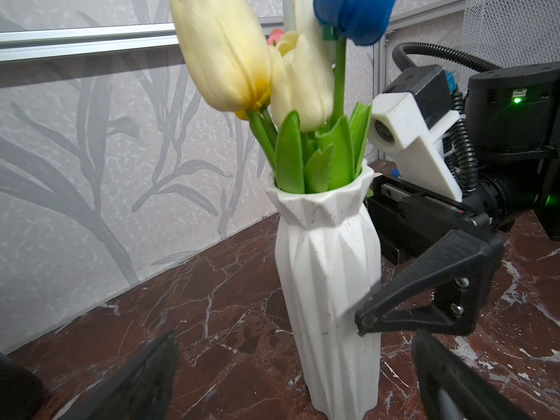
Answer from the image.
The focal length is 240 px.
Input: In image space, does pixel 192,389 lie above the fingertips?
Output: No.
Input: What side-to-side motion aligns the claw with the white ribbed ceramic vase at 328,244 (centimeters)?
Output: 2.2 centimeters right.
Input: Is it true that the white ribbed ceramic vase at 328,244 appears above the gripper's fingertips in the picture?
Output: Yes.
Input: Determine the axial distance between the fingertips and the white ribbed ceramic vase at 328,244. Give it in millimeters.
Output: 61 millimeters.
